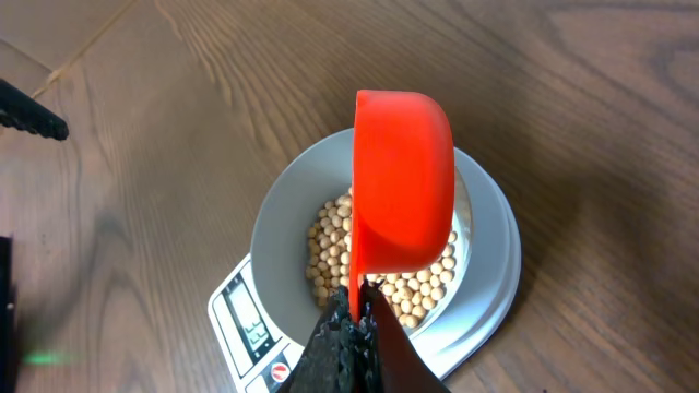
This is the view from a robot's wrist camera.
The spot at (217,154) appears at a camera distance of 38 centimeters.
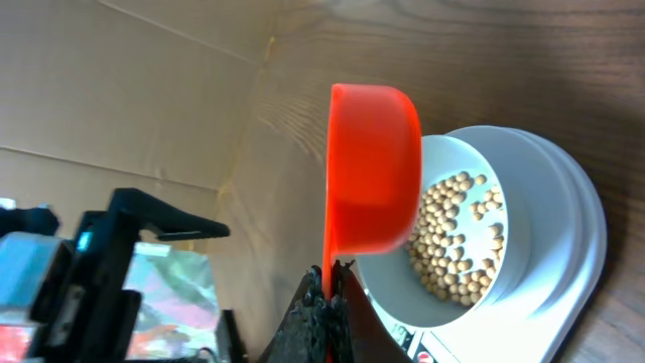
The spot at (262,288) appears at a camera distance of 59 centimeters.
